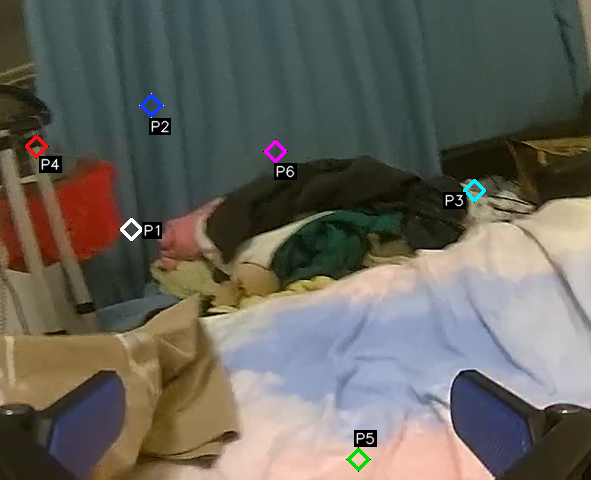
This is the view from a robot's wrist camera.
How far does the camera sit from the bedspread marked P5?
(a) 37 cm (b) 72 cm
a
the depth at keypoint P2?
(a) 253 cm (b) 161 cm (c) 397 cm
b
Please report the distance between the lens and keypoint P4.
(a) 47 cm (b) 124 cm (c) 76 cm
b
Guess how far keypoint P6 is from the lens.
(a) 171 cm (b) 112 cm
a
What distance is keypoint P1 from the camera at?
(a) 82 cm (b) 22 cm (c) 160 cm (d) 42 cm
c
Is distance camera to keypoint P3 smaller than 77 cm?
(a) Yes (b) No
b
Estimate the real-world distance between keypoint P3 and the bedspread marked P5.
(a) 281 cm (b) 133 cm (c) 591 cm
b
